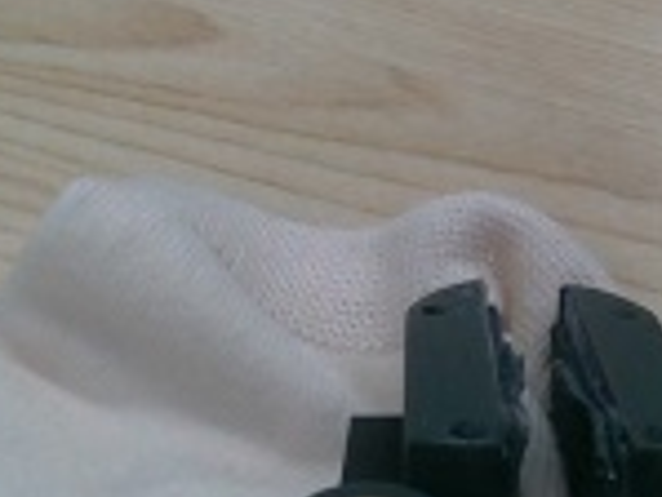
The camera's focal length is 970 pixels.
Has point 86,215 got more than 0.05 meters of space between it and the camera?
Yes

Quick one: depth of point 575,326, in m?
About 0.088 meters from the camera.

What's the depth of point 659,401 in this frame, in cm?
Depth: 7.4 centimeters.

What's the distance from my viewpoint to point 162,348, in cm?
The depth is 9.7 centimeters.

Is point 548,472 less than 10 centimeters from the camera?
Yes

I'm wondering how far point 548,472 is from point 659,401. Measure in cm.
Roughly 1.5 centimeters in a straight line.

